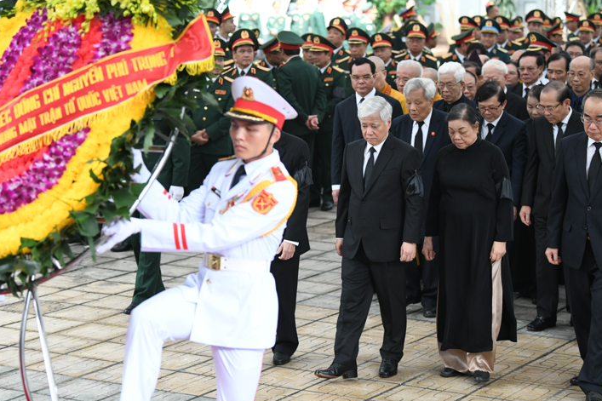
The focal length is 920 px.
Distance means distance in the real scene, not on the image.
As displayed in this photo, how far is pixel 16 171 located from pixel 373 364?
3.24 metres

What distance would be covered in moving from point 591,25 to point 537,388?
11.5 metres

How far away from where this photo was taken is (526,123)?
7.74m

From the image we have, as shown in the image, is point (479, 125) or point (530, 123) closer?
point (479, 125)

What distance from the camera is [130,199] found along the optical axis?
3.45 meters

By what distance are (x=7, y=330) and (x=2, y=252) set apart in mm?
3627

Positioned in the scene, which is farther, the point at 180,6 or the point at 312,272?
the point at 312,272

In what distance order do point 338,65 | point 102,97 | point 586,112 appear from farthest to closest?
point 338,65 > point 586,112 > point 102,97

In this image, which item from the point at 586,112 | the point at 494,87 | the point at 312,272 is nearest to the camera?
the point at 586,112

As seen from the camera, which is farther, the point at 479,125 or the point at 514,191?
the point at 514,191

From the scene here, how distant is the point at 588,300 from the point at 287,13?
1473 centimetres

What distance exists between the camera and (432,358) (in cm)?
638

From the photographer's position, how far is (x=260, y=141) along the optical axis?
3.87 metres

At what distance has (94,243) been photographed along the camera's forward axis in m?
3.47

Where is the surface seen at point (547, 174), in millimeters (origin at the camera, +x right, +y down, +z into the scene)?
(1874, -200, 7008)

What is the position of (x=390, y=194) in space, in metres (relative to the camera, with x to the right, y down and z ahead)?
(0.58, -0.04, 5.95)

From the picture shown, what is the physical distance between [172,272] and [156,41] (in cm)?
540

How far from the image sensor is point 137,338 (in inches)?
139

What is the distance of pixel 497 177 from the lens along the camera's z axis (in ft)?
19.3

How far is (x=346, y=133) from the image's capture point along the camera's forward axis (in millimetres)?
8086

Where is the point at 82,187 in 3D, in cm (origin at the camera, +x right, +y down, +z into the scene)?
(-84, -5, 353)

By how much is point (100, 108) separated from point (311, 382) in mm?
2825

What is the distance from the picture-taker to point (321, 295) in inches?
316
